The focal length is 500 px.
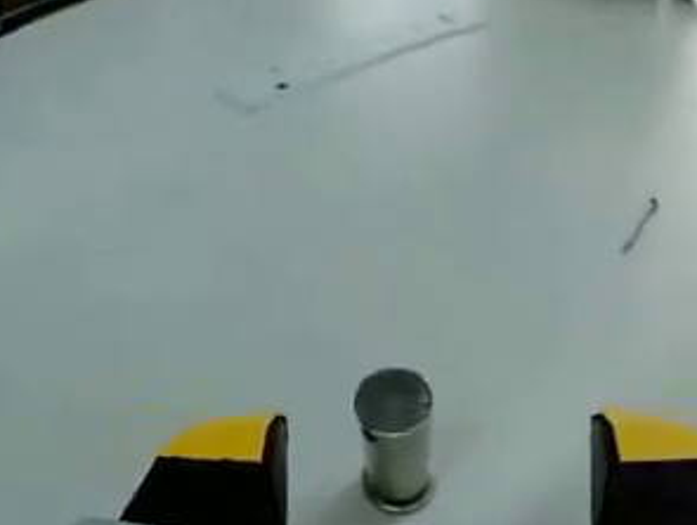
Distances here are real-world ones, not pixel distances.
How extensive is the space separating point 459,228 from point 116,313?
0.179 meters

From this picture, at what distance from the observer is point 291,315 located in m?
0.222

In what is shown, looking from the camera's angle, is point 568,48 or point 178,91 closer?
point 178,91

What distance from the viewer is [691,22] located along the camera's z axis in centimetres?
51.9

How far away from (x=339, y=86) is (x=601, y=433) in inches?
13.29

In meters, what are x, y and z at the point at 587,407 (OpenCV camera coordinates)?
(0.091, 0.060, 0.176)

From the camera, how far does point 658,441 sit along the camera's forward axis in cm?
8.8

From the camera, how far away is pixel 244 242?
0.257 metres

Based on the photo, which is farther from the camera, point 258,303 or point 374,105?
point 374,105

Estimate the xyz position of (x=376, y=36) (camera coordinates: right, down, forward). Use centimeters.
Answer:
(2.3, -21.8, 45.2)

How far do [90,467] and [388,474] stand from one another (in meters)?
0.122

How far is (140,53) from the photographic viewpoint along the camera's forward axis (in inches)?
18.40

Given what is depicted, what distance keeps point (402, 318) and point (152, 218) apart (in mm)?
156

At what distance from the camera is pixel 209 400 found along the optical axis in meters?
0.193

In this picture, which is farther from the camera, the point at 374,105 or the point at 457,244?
the point at 374,105

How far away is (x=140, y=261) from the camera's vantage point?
251mm

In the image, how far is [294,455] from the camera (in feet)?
0.576
